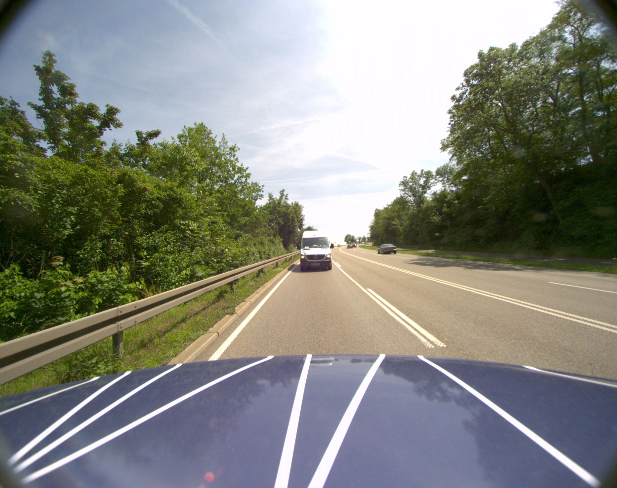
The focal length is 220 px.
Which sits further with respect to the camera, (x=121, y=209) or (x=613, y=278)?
(x=613, y=278)

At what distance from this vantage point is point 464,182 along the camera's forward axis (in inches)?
1224

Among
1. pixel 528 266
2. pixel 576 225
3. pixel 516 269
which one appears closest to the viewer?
pixel 516 269

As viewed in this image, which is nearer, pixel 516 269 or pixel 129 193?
pixel 129 193

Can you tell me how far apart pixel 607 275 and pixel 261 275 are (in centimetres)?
1467

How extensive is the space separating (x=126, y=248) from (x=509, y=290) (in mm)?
11733

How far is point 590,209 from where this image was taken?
52.7 feet

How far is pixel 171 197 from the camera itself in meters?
6.86

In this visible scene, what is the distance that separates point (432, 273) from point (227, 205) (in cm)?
1318

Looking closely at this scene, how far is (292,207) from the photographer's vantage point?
3491 centimetres

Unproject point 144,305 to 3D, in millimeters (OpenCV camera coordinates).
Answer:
(-4491, 1603, 5895)

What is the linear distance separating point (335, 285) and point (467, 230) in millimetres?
29043

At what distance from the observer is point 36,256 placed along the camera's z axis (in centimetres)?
417

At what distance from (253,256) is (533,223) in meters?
25.7

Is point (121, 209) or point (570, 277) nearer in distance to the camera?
point (121, 209)

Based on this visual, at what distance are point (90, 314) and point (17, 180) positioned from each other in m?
2.62

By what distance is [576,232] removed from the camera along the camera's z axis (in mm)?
16728

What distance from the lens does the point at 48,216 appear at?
4.07 meters

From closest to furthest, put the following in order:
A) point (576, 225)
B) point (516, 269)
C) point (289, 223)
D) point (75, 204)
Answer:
point (75, 204)
point (516, 269)
point (576, 225)
point (289, 223)

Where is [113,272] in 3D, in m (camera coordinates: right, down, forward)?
(-5.08, 0.67, 5.60)

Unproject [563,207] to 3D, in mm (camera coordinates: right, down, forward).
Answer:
(20168, -3111, 17245)

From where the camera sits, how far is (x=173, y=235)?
283 inches

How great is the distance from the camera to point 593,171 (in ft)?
58.1
